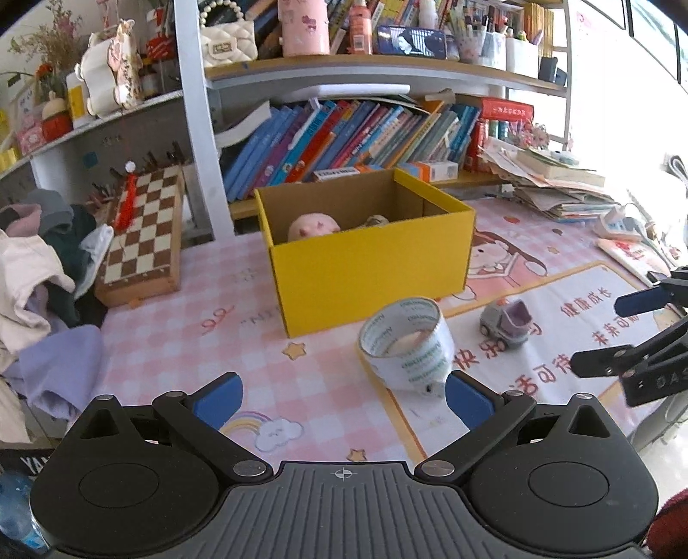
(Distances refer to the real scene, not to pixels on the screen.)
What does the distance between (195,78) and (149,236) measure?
28.3 centimetres

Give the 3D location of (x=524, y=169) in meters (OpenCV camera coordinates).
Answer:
(0.406, -0.289, 0.605)

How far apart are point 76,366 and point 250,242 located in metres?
0.374

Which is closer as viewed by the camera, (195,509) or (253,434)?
(195,509)

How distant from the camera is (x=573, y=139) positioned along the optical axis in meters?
0.681

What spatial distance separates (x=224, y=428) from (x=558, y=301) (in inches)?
17.72

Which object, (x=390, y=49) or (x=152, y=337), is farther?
(x=390, y=49)

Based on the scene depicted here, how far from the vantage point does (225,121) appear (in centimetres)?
69.9

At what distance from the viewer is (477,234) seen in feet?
1.831

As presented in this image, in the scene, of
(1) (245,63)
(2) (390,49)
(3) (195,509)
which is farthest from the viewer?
(2) (390,49)

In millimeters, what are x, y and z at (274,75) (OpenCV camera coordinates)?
(-149, -467, 550)

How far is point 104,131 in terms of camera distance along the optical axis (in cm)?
59.8

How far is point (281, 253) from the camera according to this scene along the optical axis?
29.9cm

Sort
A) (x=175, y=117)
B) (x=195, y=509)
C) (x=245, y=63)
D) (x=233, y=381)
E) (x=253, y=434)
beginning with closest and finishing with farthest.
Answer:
(x=195, y=509), (x=233, y=381), (x=253, y=434), (x=245, y=63), (x=175, y=117)

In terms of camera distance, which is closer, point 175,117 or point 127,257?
point 127,257

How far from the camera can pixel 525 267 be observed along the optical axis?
458 mm

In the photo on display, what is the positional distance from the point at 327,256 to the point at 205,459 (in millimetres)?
266

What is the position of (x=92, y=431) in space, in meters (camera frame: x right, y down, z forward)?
(-0.073, 0.039, 0.065)

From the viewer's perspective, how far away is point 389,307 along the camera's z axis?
32.1 centimetres

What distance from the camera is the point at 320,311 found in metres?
0.354

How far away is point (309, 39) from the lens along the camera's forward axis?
423 mm

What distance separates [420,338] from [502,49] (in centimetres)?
69.8

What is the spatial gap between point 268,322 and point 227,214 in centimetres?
29.5
